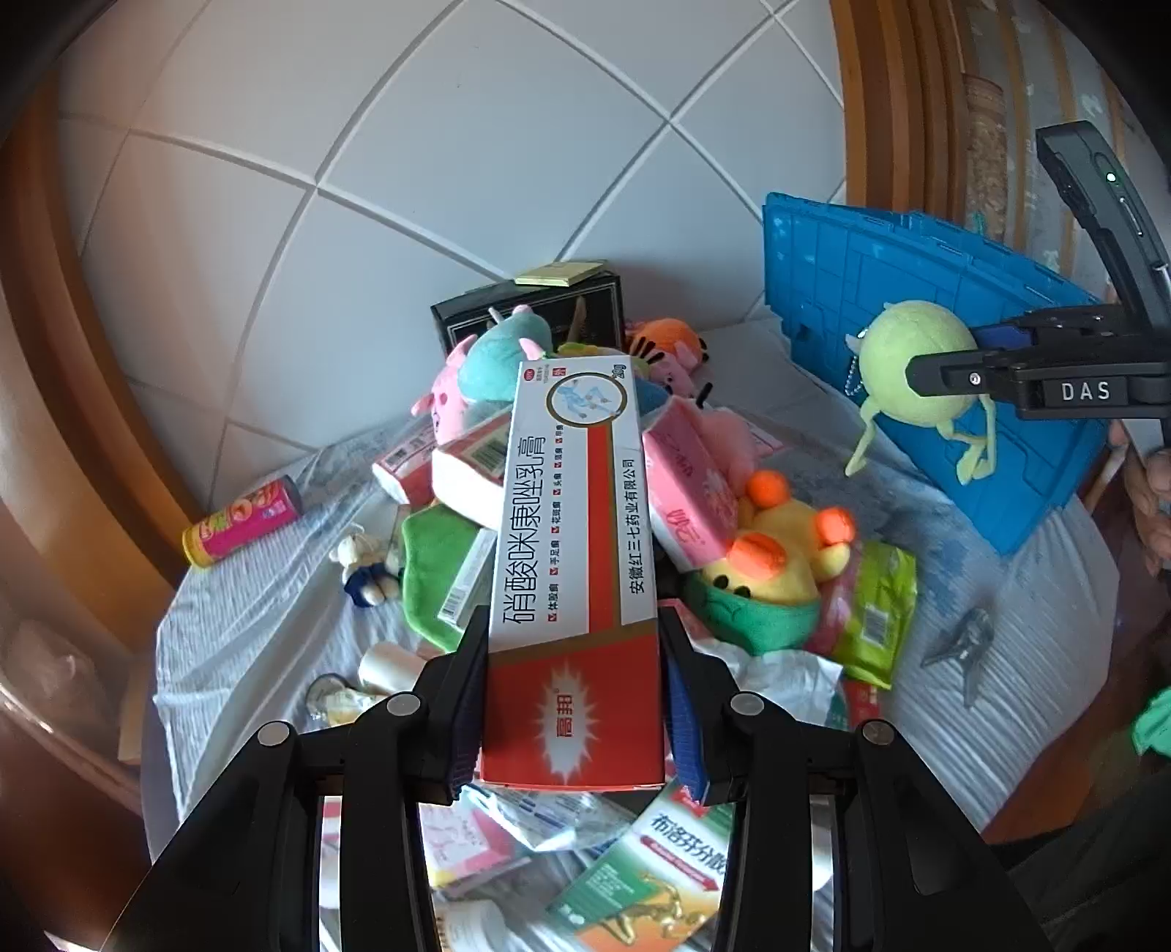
> Tell me the width of the long ointment box seen at x=579, y=557 in the real world. (in cm) Answer in JSON.
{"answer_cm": 3.8}
